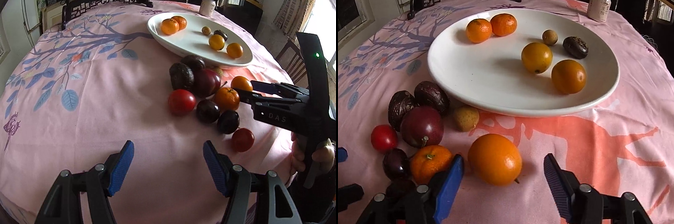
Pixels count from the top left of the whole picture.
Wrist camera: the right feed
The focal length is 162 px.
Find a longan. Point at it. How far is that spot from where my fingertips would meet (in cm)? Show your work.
Where the fingertips would meet: at (506, 160), depth: about 12.9 cm
Longan: at (465, 118), depth: about 13.3 cm
Ahead = object depth - fingertip depth = 13.3 - 12.9 = 0.4 cm
Right of the fingertips: about -3.4 cm
Down from the fingertips: about -3.5 cm
Total distance = sqrt(ahead^2 + right^2 + down^2) = sqrt(0.4^2 + (-3.4)^2 + (-3.5)^2) = 4.9 cm
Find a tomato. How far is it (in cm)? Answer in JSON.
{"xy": [384, 138], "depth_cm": 11.9}
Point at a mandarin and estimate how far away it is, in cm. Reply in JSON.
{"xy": [430, 164], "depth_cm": 10.1}
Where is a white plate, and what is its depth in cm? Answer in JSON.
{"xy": [481, 86], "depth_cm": 17.3}
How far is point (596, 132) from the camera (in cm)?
14.2
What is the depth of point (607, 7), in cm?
30.3
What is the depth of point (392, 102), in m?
0.13
